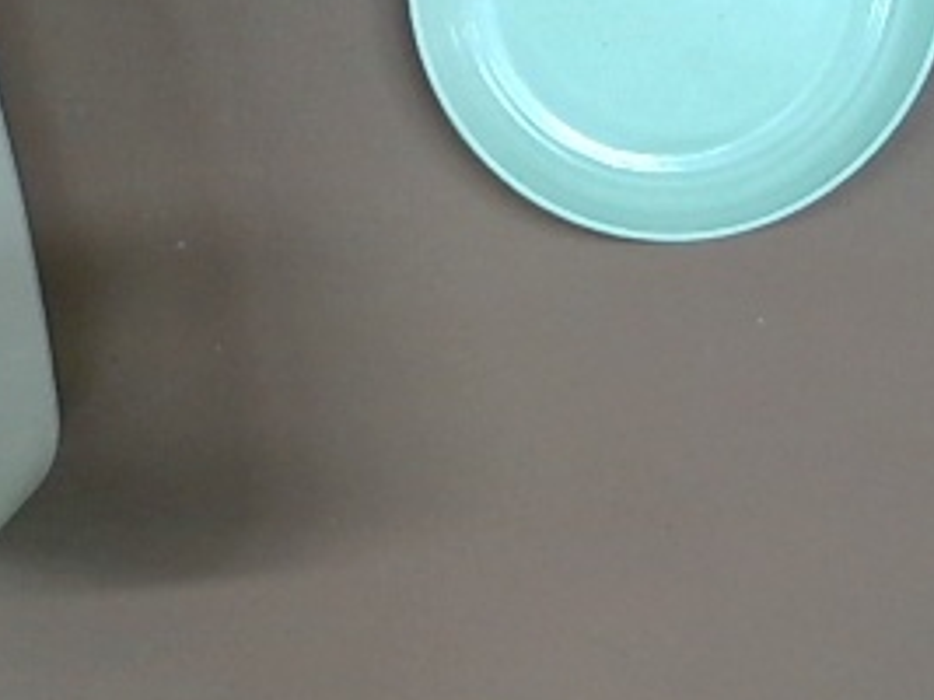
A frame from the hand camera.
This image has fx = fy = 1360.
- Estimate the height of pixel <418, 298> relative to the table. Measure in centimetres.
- Around 0.0 cm
